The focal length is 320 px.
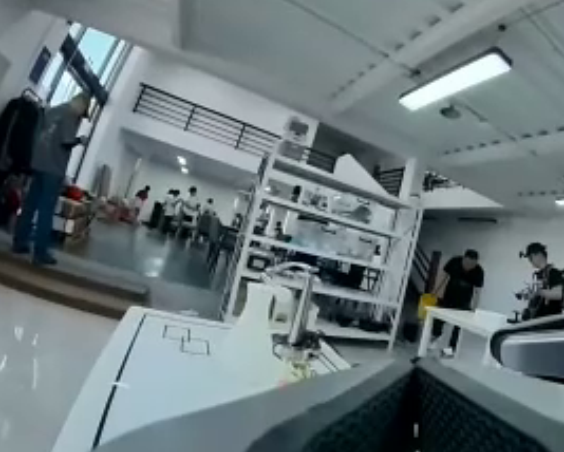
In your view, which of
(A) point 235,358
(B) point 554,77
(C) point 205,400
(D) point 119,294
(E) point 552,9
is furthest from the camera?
(D) point 119,294

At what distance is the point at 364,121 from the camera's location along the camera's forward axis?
3.944 m

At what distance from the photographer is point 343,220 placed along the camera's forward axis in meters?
3.543

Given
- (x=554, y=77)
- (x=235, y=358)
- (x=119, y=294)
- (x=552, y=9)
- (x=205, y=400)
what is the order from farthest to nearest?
(x=119, y=294), (x=554, y=77), (x=552, y=9), (x=235, y=358), (x=205, y=400)

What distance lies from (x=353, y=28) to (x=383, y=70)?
0.498m

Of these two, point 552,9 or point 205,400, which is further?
point 552,9

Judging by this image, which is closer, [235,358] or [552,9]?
[235,358]

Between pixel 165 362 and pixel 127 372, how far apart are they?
0.344ft

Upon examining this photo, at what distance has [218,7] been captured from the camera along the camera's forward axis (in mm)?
2704

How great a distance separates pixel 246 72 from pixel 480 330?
3.582m

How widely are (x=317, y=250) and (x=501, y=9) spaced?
110.82 inches

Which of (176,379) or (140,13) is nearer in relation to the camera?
(176,379)

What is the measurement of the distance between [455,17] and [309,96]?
88.29 inches

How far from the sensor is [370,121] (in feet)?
13.029

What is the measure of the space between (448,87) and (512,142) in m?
1.712

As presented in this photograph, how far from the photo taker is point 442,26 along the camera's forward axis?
179.8 centimetres

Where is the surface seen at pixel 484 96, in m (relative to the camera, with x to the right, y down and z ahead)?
(1.851, -1.257, 2.428)

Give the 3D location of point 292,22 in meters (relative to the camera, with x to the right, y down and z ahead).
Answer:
(-0.013, -1.784, 2.567)

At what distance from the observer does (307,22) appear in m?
2.488

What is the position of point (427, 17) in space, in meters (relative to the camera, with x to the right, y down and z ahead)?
(0.959, -1.543, 1.865)

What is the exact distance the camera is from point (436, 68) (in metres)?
2.391

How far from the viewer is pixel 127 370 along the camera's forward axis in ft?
2.002

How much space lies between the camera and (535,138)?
2643 mm
